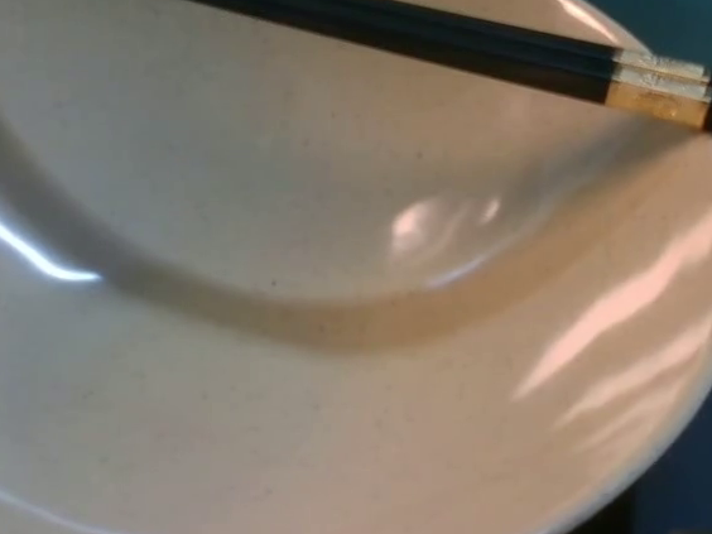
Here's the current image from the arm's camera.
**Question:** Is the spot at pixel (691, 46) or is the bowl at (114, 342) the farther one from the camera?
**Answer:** the spot at pixel (691, 46)

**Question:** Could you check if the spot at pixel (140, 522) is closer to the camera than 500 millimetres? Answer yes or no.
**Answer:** yes

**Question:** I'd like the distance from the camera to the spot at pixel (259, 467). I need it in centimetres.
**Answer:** 24.7 centimetres

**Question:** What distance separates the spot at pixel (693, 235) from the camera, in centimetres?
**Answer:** 21.1 centimetres

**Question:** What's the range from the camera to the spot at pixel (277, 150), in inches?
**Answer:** 11.1 inches

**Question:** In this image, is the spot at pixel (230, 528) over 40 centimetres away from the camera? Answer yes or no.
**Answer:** no

